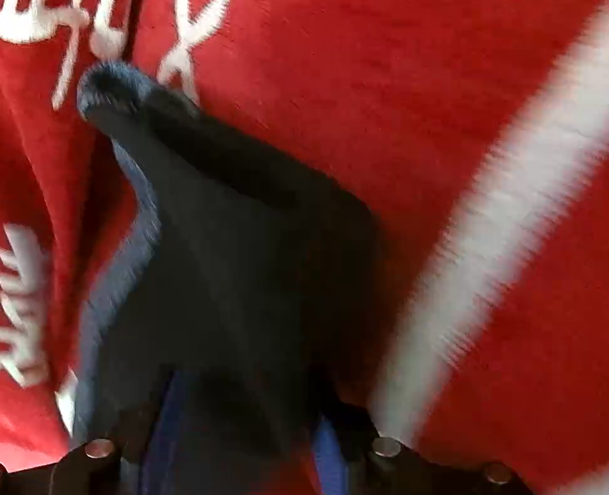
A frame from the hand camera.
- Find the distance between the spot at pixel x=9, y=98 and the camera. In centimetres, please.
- 17.7 centimetres
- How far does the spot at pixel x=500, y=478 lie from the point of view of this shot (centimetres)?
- 6.6 centimetres
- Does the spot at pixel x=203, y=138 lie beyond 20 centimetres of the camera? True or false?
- false
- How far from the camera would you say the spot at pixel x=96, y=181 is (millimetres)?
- 244 millimetres
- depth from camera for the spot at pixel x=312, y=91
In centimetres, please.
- 10.0 centimetres
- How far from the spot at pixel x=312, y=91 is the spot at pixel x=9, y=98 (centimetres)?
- 20.4 centimetres
